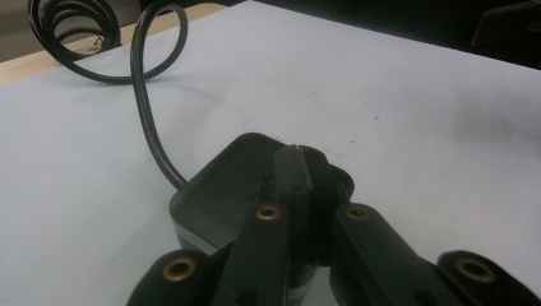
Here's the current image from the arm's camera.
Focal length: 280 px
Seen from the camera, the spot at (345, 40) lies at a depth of 38.9 cm.
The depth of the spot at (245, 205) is 10.2 cm.
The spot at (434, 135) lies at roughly 24.3 cm from the camera.
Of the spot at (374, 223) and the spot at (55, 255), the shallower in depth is the spot at (374, 223).
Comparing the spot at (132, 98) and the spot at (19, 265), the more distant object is the spot at (132, 98).
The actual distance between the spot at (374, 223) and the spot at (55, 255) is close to 16.2 cm.
